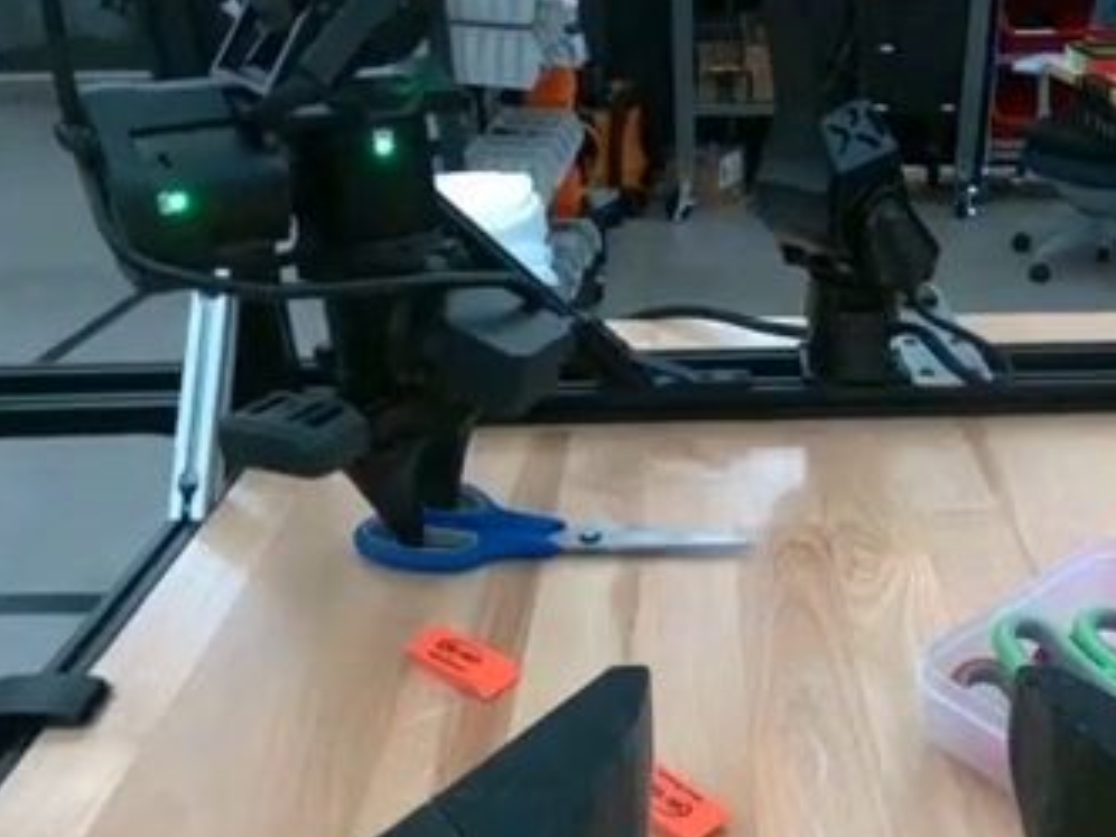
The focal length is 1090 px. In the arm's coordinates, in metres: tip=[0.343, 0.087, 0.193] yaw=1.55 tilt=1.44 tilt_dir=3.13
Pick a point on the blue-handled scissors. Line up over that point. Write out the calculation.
Blue-handled scissors: pixel (485, 532)
Where the gripper would land: below the image
Error right in the image ≈ -0.137 m
Error up in the image ≈ 0.378 m
Image right, in the arm's axes = (cos(yaw), sin(yaw)) = (cos(1.55), sin(1.55)) = (0.021, 1.000)
Image up, in the arm's axes = (-sin(yaw), cos(yaw)) = (-1.000, 0.021)
Move = error right × image right + error up × image up = -0.137 × (0.021, 1.000) + 0.378 × (-1.000, 0.021) = (-0.381, -0.129) m
Goal = tip + move = (0.343, 0.087) + (-0.381, -0.129) = (-0.038, -0.042) m
Length of the move = √((-0.381)² + (-0.129)²) = 0.402 m
Lined up before the move (within 0.02 m)? 0.402 ≥ 0.02, so no
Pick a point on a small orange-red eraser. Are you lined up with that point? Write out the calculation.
Small orange-red eraser: pixel (455, 653)
Where the gripper would land: below the image
Error right in the image ≈ -0.133 m
Error up in the image ≈ 0.286 m
Image right, in the arm's axes = (cos(yaw), sin(yaw)) = (cos(1.55), sin(1.55)) = (0.021, 1.000)
Image up, in the arm's axes = (-sin(yaw), cos(yaw)) = (-1.000, 0.021)
Move = error right × image right + error up × image up = -0.133 × (0.021, 1.000) + 0.286 × (-1.000, 0.021) = (-0.289, -0.127) m
Goal = tip + move = (0.343, 0.087) + (-0.289, -0.127) = (0.054, -0.040) m
Length of the move = √((-0.289)² + (-0.127)²) = 0.316 m
Lined up (within 0.02 m)? 0.316 ≥ 0.02, so no
